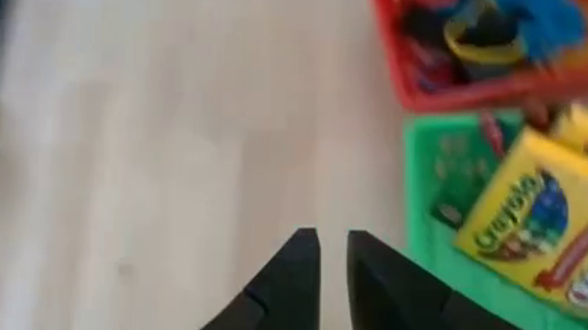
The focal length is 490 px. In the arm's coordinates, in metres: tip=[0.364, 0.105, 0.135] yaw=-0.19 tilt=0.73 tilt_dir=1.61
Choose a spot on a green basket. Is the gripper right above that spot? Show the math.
Green basket: pixel (430, 186)
Spot straight below the gripper: (371, 305)
Offset right in the picture: about 0.032 m
Offset up in the picture: about 0.054 m
Picture right, in the arm's axes = (cos(yaw), sin(yaw)) = (cos(-0.19), sin(-0.19)) = (0.982, -0.189)
Picture up, in the arm's axes = (-sin(yaw), cos(yaw)) = (0.189, 0.982)
Move = offset right * picture right + offset up * picture up = 0.032 * (0.982, -0.189) + 0.054 * (0.189, 0.982) = (0.042, 0.047) m
New position = tip + move = (0.364, 0.105) + (0.042, 0.047) = (0.406, 0.152) m
Length of the move = sqrt(0.042^2 + 0.047^2) = 0.063 m
Lined up (within 0.02 m)? 0.063 >= 0.02, so no
